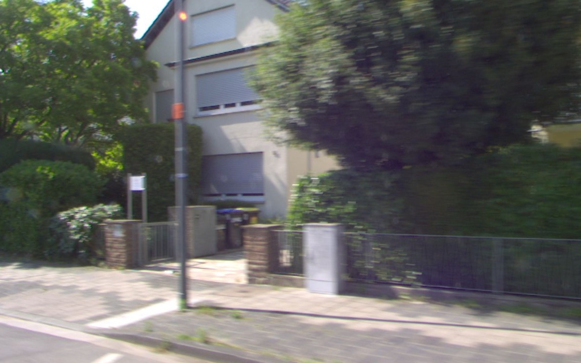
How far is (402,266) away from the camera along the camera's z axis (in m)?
7.65

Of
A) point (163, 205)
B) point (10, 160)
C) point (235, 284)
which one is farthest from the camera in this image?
point (163, 205)

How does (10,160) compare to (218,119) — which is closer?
(10,160)

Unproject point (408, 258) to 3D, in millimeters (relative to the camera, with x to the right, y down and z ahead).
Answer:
(1797, 1113, 7501)

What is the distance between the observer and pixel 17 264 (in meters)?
12.6

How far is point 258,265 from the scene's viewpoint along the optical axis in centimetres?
883

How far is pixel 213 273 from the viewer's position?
406 inches

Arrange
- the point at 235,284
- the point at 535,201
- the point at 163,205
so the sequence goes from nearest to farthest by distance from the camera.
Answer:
the point at 535,201 → the point at 235,284 → the point at 163,205

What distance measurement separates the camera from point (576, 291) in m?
6.10

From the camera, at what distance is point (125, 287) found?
9.34 meters

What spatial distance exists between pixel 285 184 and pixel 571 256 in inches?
434

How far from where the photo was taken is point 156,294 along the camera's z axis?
8525 mm

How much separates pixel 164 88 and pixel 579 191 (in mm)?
18356

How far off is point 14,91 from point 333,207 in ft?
37.9

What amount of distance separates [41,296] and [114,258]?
2.65 meters

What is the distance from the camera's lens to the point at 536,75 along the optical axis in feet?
23.4

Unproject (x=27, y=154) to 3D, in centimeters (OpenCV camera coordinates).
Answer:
(-719, -71, 1491)

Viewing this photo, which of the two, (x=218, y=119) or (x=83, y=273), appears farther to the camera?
(x=218, y=119)

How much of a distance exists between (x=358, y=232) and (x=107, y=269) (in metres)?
6.08

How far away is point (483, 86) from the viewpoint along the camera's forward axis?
274 inches

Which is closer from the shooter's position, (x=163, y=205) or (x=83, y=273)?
(x=83, y=273)

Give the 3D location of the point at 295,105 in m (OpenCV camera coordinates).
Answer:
(0.09, -1.08, 7.60)

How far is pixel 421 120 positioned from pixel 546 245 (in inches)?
92.5
